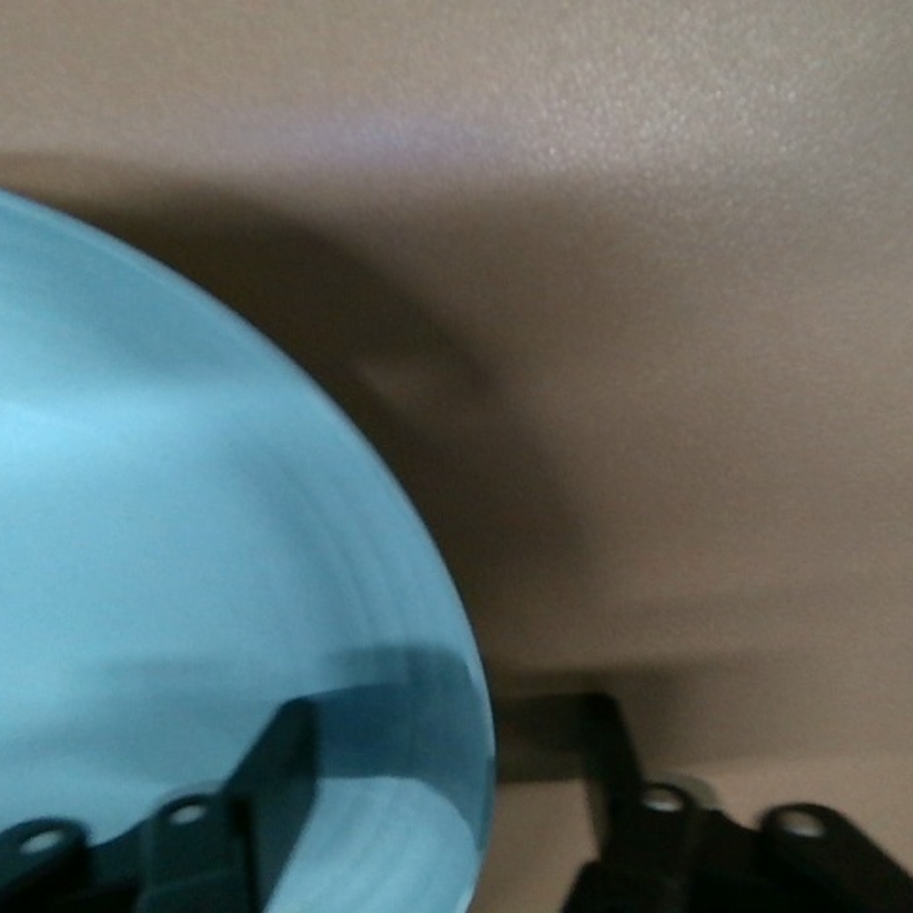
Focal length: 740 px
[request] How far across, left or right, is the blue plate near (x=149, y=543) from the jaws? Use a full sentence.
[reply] Measured left/right from the fingertips, the blue plate near (x=149, y=543) sits 52 mm to the left.
